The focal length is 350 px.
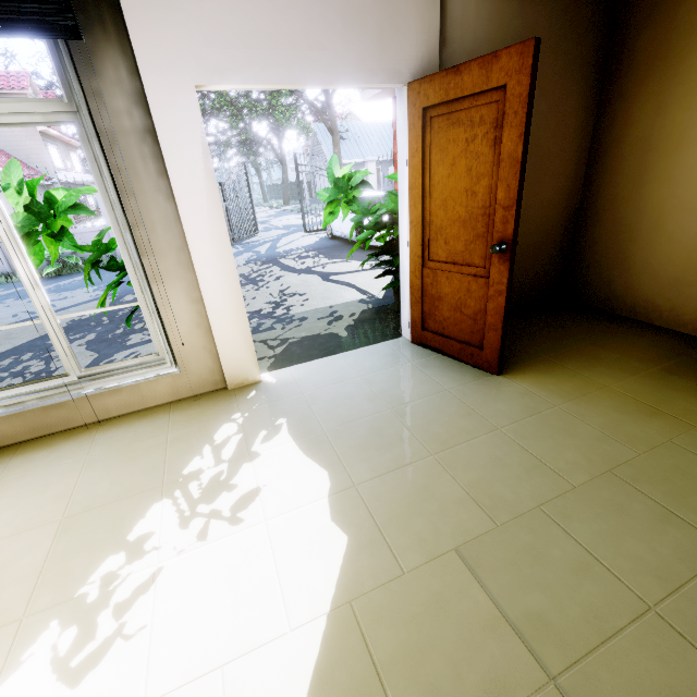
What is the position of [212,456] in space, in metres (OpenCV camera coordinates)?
(-0.86, 0.69, 2.21)

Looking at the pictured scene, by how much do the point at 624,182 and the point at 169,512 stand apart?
179 inches

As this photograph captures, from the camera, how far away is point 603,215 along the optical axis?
3.54m

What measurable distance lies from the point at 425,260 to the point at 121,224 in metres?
2.26

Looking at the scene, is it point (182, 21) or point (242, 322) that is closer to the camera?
point (182, 21)

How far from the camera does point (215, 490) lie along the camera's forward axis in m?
1.96

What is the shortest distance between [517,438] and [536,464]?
0.22 m

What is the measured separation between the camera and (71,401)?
255 cm

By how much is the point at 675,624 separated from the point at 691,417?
1.45 metres

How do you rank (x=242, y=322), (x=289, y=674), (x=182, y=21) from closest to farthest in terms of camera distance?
1. (x=289, y=674)
2. (x=182, y=21)
3. (x=242, y=322)

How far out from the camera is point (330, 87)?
2.48m

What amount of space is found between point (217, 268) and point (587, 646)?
2.76m

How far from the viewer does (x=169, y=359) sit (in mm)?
2686

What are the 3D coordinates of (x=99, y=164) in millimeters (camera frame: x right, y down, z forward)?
(-1503, -1109, 2105)

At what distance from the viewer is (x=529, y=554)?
1488 mm

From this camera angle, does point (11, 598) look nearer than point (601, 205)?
Yes

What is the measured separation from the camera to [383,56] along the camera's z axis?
2.46 metres

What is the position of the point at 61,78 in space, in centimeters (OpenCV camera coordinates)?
(-161, -151, 195)

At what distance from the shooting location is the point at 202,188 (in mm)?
2340

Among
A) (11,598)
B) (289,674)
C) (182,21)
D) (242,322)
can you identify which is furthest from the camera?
(242,322)

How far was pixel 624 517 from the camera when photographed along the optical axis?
1602mm

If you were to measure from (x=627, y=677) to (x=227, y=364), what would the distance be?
8.96 feet
